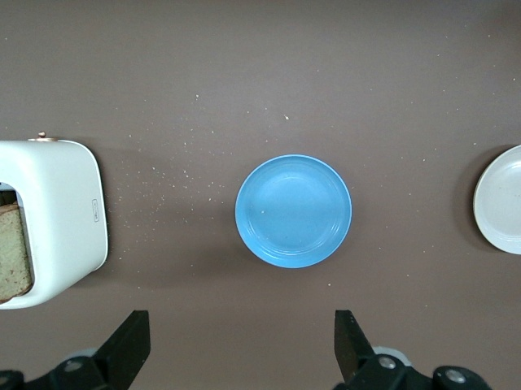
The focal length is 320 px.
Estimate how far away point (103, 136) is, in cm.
53.8
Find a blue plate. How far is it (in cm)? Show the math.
Location: (294, 201)
Opposite edges: (235, 211), (351, 211)
Apparent span = 351 − 235 = 116 px
Actual span ≈ 19.8 cm
Depth = focal length × actual span / apparent span = 320 × 19.8 / 116 = 54.6 cm
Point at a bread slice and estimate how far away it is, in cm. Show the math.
Location: (15, 270)
Opposite edges: (16, 205), (16, 296)
Apparent span = 296 − 205 = 91 px
Actual span ≈ 11.3 cm
Depth = focal length × actual span / apparent span = 320 × 11.3 / 91 = 39.7 cm
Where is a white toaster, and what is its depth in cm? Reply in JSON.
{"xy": [53, 174], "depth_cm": 41.9}
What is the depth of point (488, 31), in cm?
51.4
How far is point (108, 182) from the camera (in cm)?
55.1
